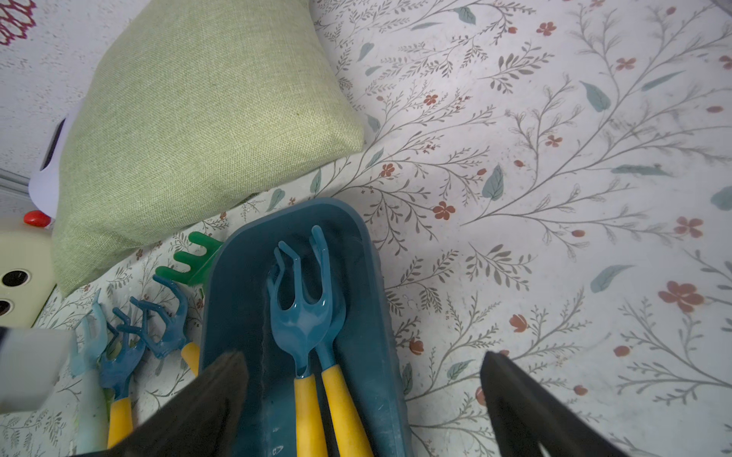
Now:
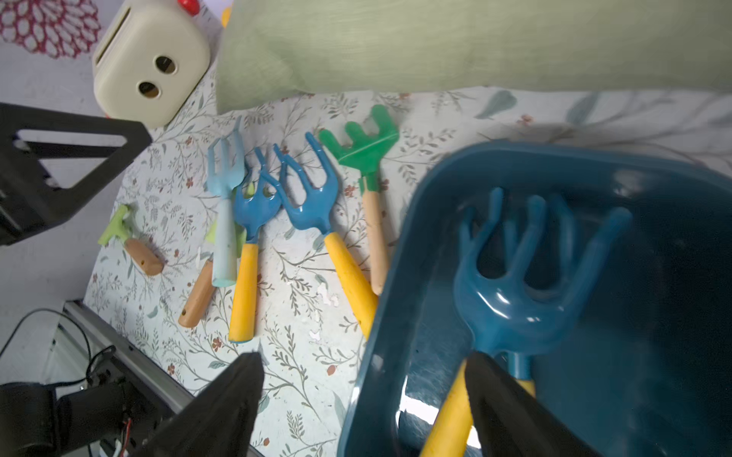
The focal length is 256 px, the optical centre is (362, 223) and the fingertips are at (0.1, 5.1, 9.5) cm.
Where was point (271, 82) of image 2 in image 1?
[101, 253]
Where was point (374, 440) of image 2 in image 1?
out of view
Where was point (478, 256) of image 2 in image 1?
[279, 296]
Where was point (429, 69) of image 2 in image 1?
[200, 202]
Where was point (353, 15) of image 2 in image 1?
[133, 193]
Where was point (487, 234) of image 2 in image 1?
[283, 278]
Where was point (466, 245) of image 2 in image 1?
[272, 293]
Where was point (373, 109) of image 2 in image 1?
[190, 236]
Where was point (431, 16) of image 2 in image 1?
[179, 177]
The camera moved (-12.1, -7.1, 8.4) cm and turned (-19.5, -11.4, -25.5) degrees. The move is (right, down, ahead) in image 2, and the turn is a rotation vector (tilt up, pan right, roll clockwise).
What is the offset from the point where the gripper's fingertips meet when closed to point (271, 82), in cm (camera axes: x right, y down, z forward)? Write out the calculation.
In image 1: (101, 253)
Lens distortion: small
Corrected for the turn = (101, 253) rotated by (19.5, 11.4, 25.5) degrees = (200, 72)
Shift in x = 200 - 271 = -71 px
Pixels from centre = 200 - 362 = -162 px
Depth = (focal length * move right - pixels from centre * move ahead) / shift = (256 * (-12.1) - (-162) * 8.4) / (-71) = (-3097.6 - (-1360.8)) / (-71) = -1736.8 / (-71) = 24.5 cm
Right of the camera ≈ -8.7 cm
Down from the camera ≈ -12.6 cm
From the fingertips = (right, down, depth) - fingertips = (-8.7, -12.6, 24.5) - (0.1, 5.1, 9.5) = (-8.8, -17.7, 15.0) cm
Between the fingers? no
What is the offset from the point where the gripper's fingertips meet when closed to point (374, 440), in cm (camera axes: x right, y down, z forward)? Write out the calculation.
In image 1: out of view, so can't triangulate
Depth by eye ≈ 18.8 cm
Right of the camera ≈ 0.8 cm
Down from the camera ≈ 14.9 cm
From the fingertips = (right, down, depth) - fingertips = (0.8, 14.9, 18.8) - (0.1, 5.1, 9.5) = (0.7, 9.8, 9.3) cm
Between the fingers? no
